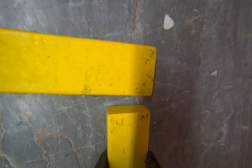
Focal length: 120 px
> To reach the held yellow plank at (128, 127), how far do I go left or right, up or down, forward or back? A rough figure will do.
Right by 0 cm, then up by 3 cm, then forward by 0 cm
